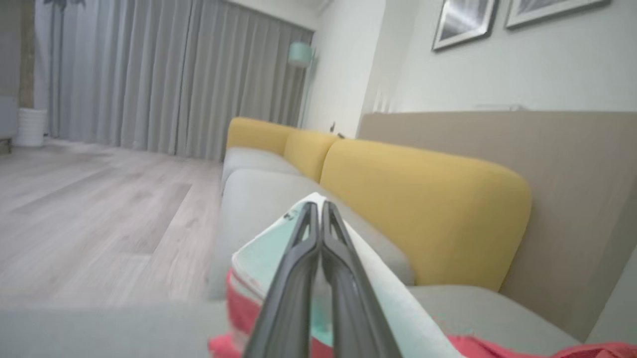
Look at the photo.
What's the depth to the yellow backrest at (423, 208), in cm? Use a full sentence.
The depth of the yellow backrest at (423, 208) is 79.4cm.
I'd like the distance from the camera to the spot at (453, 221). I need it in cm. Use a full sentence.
The spot at (453, 221) lies at roughly 69.8cm from the camera.
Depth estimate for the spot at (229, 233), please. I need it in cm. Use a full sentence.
The camera is separated from the spot at (229, 233) by 67.8cm.
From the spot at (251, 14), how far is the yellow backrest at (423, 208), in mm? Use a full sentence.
Taking depth into account, the spot at (251, 14) and the yellow backrest at (423, 208) are 3390mm apart.
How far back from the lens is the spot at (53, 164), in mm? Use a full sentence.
Along the camera's viewing axis, the spot at (53, 164) is 1787mm out.
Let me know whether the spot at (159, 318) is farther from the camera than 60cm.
Nope.
